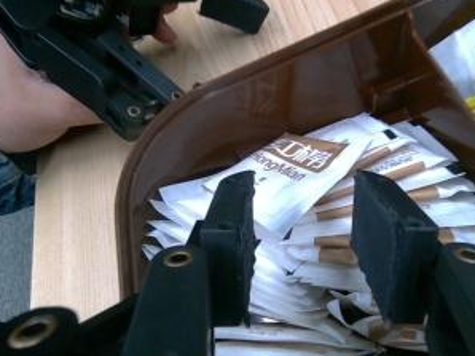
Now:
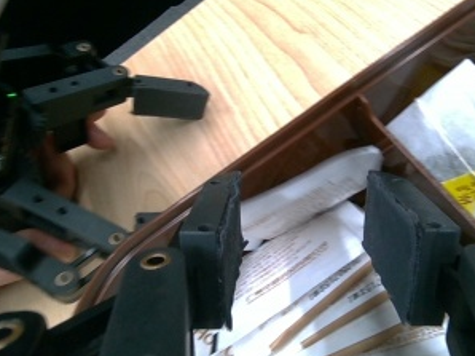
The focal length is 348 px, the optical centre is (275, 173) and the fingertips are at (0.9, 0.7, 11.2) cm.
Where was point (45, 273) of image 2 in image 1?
[120, 102]
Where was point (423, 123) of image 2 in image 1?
[455, 52]
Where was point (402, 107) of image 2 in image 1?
[441, 38]
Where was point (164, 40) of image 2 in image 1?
out of view
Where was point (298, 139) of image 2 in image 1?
[342, 41]
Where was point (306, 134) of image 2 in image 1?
[350, 39]
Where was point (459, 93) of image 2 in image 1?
out of view
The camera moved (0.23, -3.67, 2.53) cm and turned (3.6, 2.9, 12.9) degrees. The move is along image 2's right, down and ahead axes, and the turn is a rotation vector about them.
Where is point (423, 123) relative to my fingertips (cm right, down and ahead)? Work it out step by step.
In image 1: (455, 52)
Lens distortion: small
With the camera's turn undone = (455, 52) rotated by (-3.6, -2.9, -12.9) degrees = (402, 45)
Disparity in y = 45 - 123 = -78 px
Pixels from centre = 45 - 173 = -128 px
Depth = (focal length * move down - pixels from centre * move ahead) / disparity = (348 * (-3.67) - (-128) * 2.53) / (-78) = (-1277.16 - (-323.84)) / (-78) = -953.32 / (-78) = 12.2 cm
Right of the camera = (x - centre x) * depth / focal length = (423 - 275) * 12.2 / 348 = 5.2 cm
Down from the camera = (y - centre y) * depth / focal length = (123 - 173) * 12.2 / 348 = -1.8 cm
From the fingertips = (right, down, depth) - fingertips = (5.2, -1.8, 12.2) - (0.9, 0.7, 11.2) = (4.3, -2.5, 1.0) cm
Between the fingers? no
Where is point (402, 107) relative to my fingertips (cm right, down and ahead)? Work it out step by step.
In image 1: (441, 38)
Lens distortion: small
With the camera's turn undone = (441, 38) rotated by (-3.6, -2.9, -12.9) degrees = (386, 35)
Disparity in y = 35 - 107 = -72 px
Pixels from centre = 35 - 173 = -138 px
Depth = (focal length * move down - pixels from centre * move ahead) / disparity = (348 * (-3.67) - (-138) * 2.53) / (-72) = (-1277.16 - (-349.14)) / (-72) = -928.02 / (-72) = 12.9 cm
Right of the camera = (x - centre x) * depth / focal length = (402 - 275) * 12.9 / 348 = 4.7 cm
Down from the camera = (y - centre y) * depth / focal length = (107 - 173) * 12.9 / 348 = -2.4 cm
From the fingertips = (right, down, depth) - fingertips = (4.7, -2.4, 12.9) - (0.9, 0.7, 11.2) = (3.8, -3.1, 1.7) cm
Between the fingers? no
